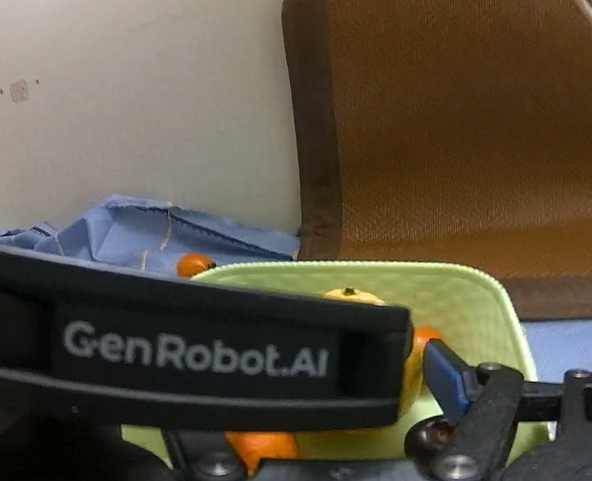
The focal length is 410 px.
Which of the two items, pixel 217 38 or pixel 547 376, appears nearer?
pixel 547 376

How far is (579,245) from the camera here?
269mm

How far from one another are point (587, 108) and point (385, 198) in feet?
0.640

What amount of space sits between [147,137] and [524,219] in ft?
1.176

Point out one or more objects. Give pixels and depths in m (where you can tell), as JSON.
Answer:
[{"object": "small orange fruit", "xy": [261, 447]}, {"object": "tray", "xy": [455, 293], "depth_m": 0.187}, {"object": "yellow fruit", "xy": [350, 295]}]

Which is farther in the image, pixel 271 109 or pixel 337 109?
pixel 271 109

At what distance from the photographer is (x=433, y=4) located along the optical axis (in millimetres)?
252

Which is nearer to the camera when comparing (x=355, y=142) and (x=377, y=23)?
(x=377, y=23)

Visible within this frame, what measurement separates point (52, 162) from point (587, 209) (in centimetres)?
56.1

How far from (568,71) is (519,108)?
5.5 cm

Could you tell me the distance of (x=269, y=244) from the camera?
0.374 m

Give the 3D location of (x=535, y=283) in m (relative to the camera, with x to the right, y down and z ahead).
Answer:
(0.166, 0.030, 0.248)

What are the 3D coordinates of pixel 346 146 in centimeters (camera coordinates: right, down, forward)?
(4.0, -7.7, 32.4)

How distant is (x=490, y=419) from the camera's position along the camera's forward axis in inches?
2.63

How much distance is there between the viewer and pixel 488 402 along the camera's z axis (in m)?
0.074

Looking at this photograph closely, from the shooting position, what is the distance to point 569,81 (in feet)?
0.832

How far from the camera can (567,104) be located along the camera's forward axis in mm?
263

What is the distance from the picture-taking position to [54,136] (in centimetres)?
39.8
